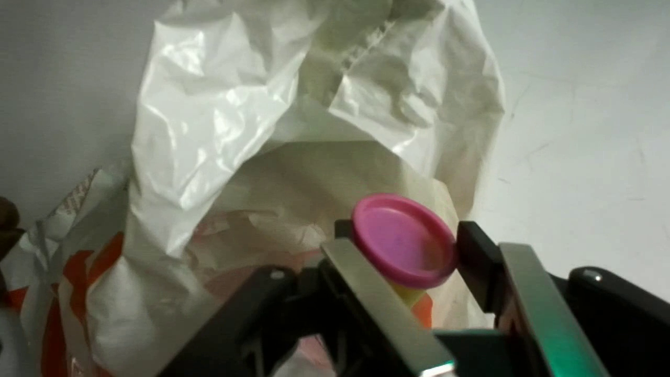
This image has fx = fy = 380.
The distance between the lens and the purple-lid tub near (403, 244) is 160 millimetres.
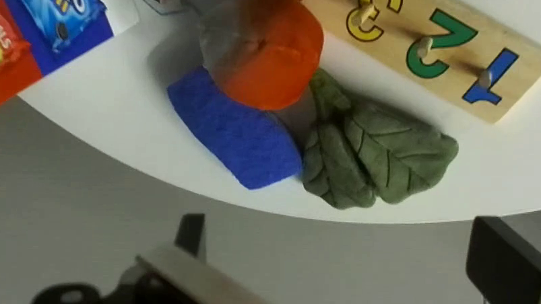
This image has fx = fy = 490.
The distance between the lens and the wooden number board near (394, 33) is 317 millimetres.
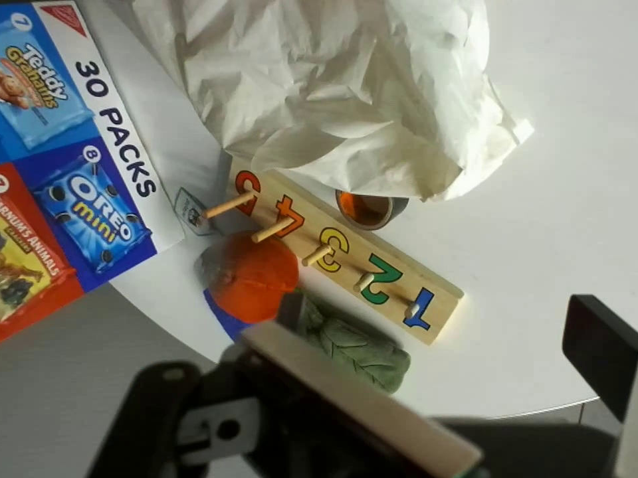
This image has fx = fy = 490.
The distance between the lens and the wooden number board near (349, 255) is 380 millimetres.
